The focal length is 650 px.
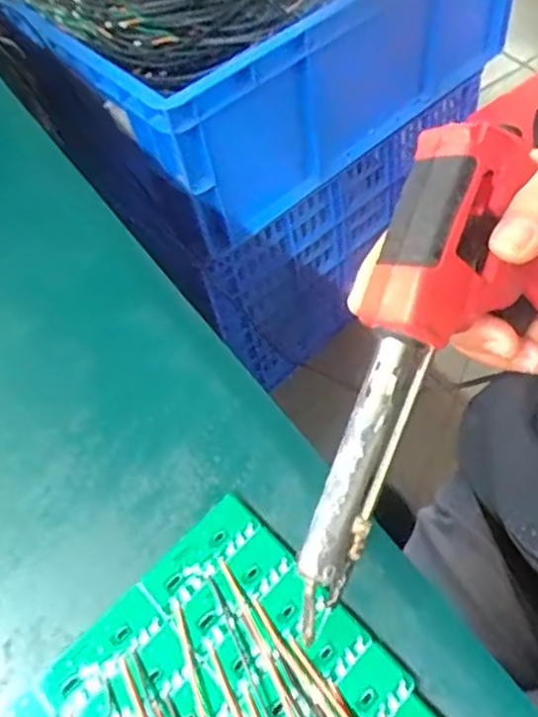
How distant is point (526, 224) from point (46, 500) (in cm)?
22.9

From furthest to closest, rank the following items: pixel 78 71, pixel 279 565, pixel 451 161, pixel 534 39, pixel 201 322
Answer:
pixel 534 39
pixel 78 71
pixel 201 322
pixel 279 565
pixel 451 161

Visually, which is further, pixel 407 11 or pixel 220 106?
pixel 407 11

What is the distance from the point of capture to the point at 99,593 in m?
0.275

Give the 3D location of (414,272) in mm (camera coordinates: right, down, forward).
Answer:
(49, -29, 214)

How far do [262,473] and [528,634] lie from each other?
0.241 meters

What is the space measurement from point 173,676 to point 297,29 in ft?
2.014

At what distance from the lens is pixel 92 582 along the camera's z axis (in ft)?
0.910

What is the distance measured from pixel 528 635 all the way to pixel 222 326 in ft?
1.998

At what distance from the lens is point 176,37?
0.739 meters

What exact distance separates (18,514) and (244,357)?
0.724 meters

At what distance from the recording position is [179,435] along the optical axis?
0.303 metres

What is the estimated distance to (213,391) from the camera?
313 mm

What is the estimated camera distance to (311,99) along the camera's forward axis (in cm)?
74.3

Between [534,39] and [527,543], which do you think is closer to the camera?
[527,543]

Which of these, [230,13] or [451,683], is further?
[230,13]

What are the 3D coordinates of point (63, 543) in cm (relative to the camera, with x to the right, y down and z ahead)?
(-8.4, 7.6, 28.8)

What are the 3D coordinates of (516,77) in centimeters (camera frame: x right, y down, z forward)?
(62.7, -71.3, 155.3)

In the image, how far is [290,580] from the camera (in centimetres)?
25.6

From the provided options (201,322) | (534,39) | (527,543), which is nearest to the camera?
(201,322)

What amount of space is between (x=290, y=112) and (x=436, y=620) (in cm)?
61.7

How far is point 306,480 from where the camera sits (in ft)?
0.928

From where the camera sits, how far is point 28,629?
272 millimetres
